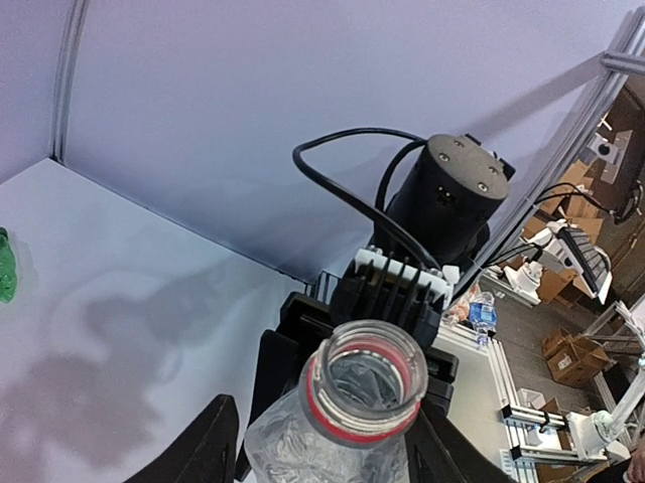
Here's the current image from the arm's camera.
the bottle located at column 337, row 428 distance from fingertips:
2.7 centimeters
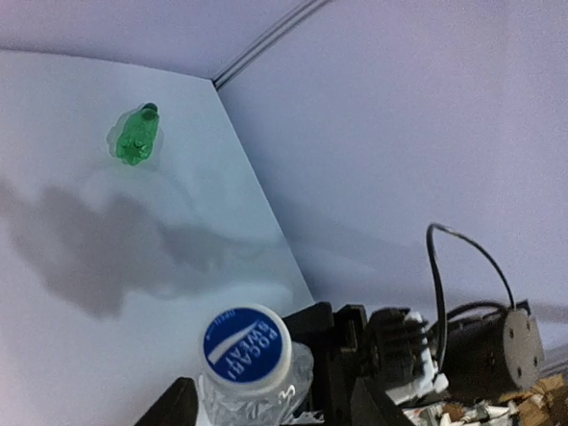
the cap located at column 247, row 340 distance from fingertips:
2.1 centimeters
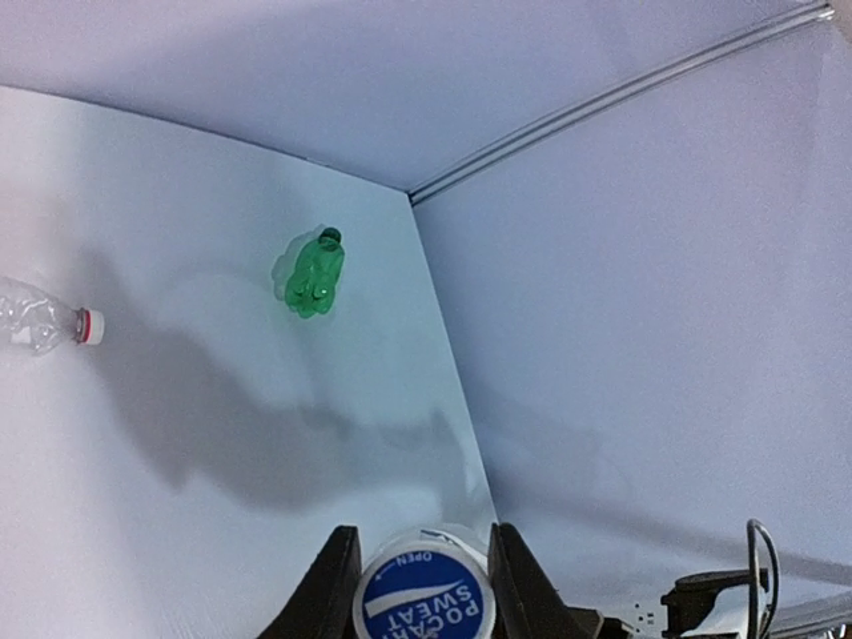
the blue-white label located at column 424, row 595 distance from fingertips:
1.4 centimeters
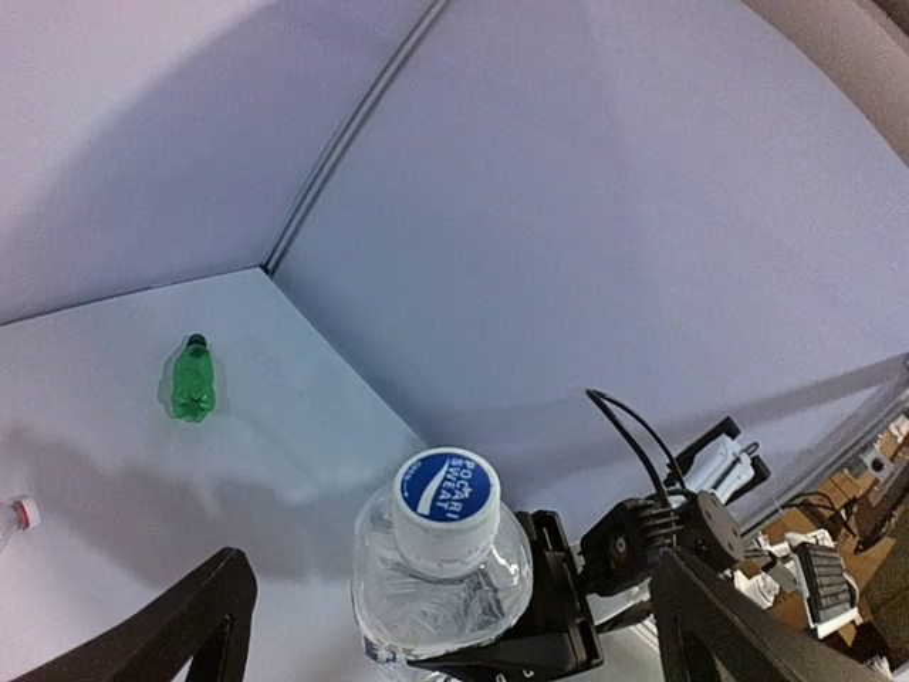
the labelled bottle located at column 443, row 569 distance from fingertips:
4.6 centimeters
